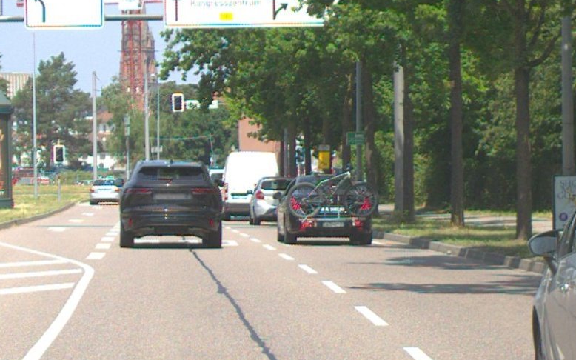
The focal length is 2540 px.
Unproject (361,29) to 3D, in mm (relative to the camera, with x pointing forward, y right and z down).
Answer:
(70501, 2039, -4161)

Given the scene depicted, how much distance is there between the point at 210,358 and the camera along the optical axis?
18898mm

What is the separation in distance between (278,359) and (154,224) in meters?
27.9

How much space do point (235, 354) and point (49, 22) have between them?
51217 mm

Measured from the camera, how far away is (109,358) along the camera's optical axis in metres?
19.0

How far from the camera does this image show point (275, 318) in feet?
78.3

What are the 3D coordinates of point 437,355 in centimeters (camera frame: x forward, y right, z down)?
(1943, 115, 133)

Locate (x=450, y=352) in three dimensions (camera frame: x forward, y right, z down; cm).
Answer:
(1961, 125, 132)

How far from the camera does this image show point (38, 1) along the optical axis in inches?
2754

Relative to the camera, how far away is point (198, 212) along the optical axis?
152 feet

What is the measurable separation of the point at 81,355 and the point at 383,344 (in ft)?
8.34

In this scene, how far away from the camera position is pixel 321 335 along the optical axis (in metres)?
21.5

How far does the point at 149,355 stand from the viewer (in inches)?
758

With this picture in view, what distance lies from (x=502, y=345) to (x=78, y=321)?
461 cm

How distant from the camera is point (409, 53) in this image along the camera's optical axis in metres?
76.3

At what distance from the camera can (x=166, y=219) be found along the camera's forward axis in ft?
152
